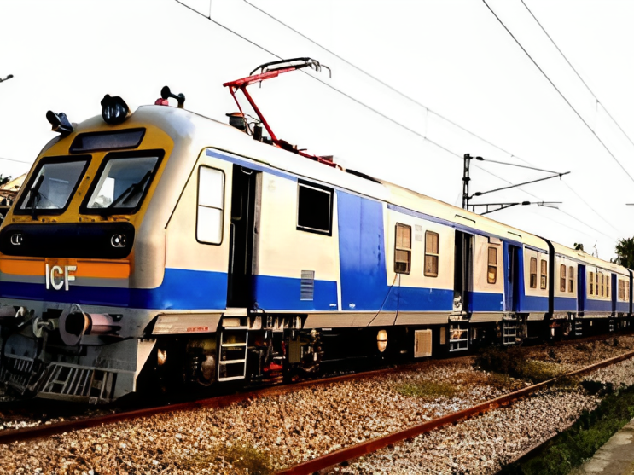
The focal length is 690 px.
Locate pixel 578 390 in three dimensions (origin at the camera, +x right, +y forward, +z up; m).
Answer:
(4.41, 11.90, -2.58)

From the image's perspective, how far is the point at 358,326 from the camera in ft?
35.5

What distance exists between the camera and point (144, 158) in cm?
748

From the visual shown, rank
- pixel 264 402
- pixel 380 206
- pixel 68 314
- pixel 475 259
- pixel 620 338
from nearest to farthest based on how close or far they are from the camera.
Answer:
pixel 68 314 < pixel 264 402 < pixel 380 206 < pixel 475 259 < pixel 620 338

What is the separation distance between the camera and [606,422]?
877 centimetres

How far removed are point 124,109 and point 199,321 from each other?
8.48 feet

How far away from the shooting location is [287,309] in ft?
29.2

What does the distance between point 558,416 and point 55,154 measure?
7.38 metres

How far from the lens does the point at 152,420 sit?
699 centimetres

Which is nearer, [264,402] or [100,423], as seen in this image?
[100,423]

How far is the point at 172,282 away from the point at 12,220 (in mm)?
2431

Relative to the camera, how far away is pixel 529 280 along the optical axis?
18656mm

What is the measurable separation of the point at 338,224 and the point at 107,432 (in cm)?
473

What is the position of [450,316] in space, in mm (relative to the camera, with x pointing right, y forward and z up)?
(2717, 14195, -1612)

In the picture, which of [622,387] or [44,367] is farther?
[622,387]

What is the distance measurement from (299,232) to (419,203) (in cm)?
432

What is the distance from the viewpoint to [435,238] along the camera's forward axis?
13.4 meters

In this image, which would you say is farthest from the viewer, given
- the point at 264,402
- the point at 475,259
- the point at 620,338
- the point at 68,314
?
the point at 620,338

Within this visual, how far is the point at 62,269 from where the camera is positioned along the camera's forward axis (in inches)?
291

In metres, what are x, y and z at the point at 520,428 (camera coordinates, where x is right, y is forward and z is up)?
(2.45, 8.48, -2.31)

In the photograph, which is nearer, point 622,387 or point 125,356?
point 125,356

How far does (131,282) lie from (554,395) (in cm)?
737

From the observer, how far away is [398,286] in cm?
1186
